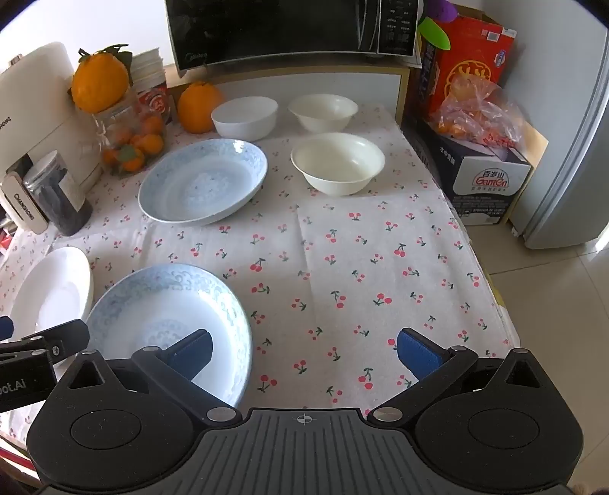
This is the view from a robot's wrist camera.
* **the tabletop at pixel (343, 267) distance from lens:** 11.1 in
* **the surface at (116, 76) distance from lens:** 10.9 in
* **the surface at (196, 165) distance from lens:** 15.1 in
* **the surface at (443, 74) distance from lens:** 20.9 in
* **the surface at (447, 390) distance from lens:** 2.5 in
* **the surface at (341, 187) distance from lens:** 12.2 in
* **line length the surface at (341, 187) to the tabletop at pixel (343, 267):** 3.7 in
* **closer: the surface at (378, 51) or the surface at (330, 338):** the surface at (330, 338)
